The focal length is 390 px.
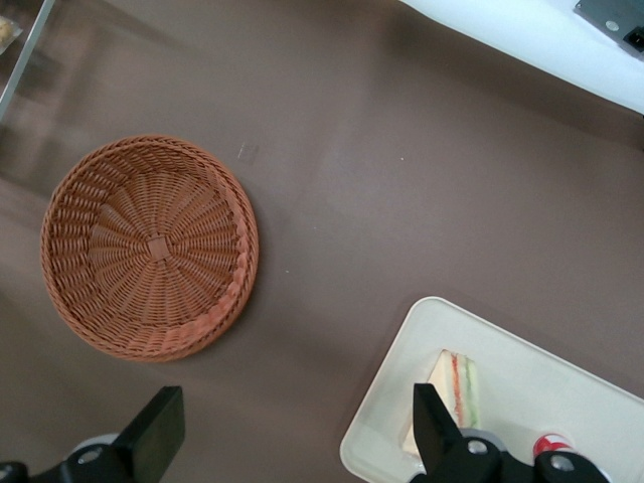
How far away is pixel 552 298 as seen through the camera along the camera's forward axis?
52.1 centimetres

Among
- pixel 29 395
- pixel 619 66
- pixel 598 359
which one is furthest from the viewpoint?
pixel 29 395

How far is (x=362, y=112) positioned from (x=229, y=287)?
30.4 centimetres

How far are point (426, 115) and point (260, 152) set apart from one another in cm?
23.8

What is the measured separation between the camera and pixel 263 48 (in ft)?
1.83

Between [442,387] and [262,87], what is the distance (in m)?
0.48

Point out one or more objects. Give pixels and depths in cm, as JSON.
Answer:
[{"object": "sandwich", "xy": [450, 388], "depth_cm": 48.8}, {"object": "empty basket", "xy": [151, 247], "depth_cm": 54.5}, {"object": "tray", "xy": [523, 373], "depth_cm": 51.8}]

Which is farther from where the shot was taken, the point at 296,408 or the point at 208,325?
the point at 296,408

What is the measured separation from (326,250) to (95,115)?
39.6 cm

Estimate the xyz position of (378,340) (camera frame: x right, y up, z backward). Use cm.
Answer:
(7.4, -12.8, -53.4)

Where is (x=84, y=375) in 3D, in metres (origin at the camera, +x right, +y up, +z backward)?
(-0.349, -0.186, -0.562)

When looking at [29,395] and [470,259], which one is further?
[29,395]

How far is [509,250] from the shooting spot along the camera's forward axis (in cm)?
52.7

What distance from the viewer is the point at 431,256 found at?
0.53 metres

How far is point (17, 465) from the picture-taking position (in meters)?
0.10

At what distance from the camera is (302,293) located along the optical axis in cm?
54.3

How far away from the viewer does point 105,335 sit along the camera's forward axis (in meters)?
0.51

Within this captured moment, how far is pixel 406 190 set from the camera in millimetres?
539
